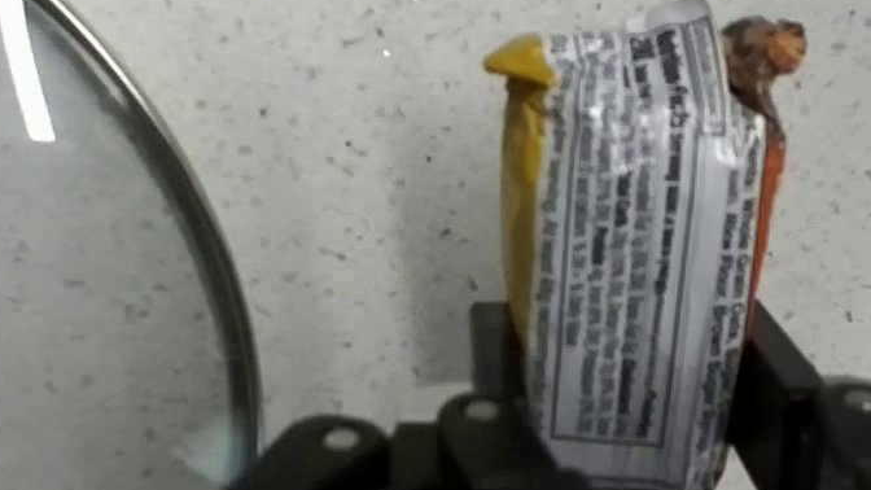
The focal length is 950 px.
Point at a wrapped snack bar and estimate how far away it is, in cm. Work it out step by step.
Position in the image: (644, 206)
Edge pixels: (506, 297), (758, 274)
Size in pixels = sqrt((758 - 506)^2 + (297 - 274)^2) = 253 px
Physical size: about 3.9 cm
Depth = focal length * physical size / size in pixels = 950 * 3.9 / 253 = 14.6 cm
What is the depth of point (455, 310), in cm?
23.9
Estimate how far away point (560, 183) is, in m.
0.138
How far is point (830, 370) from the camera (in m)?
0.247
